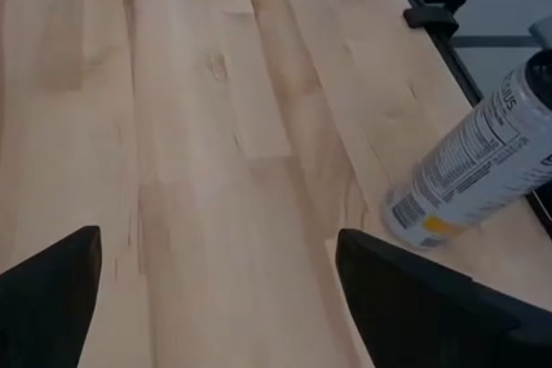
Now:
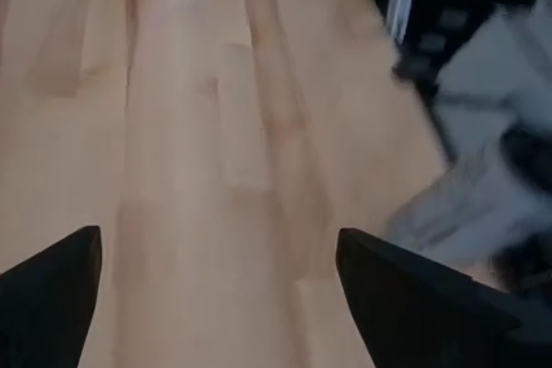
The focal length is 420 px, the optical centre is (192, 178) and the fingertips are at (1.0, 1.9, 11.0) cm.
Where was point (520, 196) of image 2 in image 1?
out of view
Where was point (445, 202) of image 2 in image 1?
[472, 144]
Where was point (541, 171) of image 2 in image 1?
out of view
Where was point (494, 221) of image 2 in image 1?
[526, 157]
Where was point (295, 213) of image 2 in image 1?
[316, 177]
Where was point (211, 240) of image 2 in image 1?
[233, 215]
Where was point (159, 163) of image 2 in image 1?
[173, 144]
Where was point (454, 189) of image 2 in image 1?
[480, 129]
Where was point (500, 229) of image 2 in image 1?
[534, 164]
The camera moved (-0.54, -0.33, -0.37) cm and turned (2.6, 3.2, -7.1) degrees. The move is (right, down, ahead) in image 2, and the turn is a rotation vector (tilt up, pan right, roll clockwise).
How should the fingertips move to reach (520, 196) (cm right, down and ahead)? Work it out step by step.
In image 1: out of view, so can't triangulate
Depth by eye ≈ 21.8 cm
Right of the camera ≈ 17.3 cm
Down from the camera ≈ 1.0 cm
Offset = (right, down, depth) - fingertips = (17.3, 1.0, 21.8) - (1.0, 1.9, 11.0) = (16.3, -0.9, 10.8) cm
Between the fingers? no
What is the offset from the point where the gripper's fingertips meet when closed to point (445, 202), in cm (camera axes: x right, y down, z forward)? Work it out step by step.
In image 1: (472, 144)
Lens distortion: small
Without the rotation = (472, 144) rotated by (-2.6, -3.2, 7.1) degrees = (440, 196)
Shift in y = 196 - 202 = -6 px, too small to triangulate
Depth by eye ≈ 25.8 cm
Right of the camera ≈ 15.7 cm
Down from the camera ≈ 1.5 cm
Offset = (right, down, depth) - fingertips = (15.7, 1.5, 25.8) - (1.0, 1.9, 11.0) = (14.7, -0.4, 14.8) cm
Between the fingers? no
